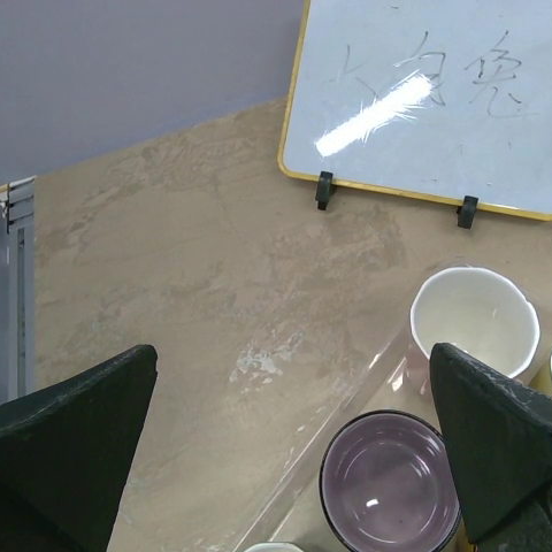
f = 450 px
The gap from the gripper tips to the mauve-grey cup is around 199 millimeters.
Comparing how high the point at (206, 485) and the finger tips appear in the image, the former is lower.
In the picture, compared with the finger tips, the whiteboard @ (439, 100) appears higher.
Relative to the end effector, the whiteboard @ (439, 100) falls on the right.
